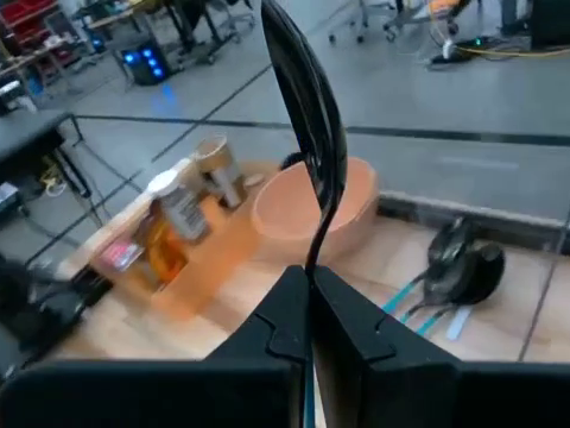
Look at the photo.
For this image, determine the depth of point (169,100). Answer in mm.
4009 mm.
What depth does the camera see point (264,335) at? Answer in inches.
2.6 in.
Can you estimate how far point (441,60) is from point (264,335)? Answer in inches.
118.1 in.
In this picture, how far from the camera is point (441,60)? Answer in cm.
265.9 cm.
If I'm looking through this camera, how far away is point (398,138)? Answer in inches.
84.1 in.
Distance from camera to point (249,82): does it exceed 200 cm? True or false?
True.
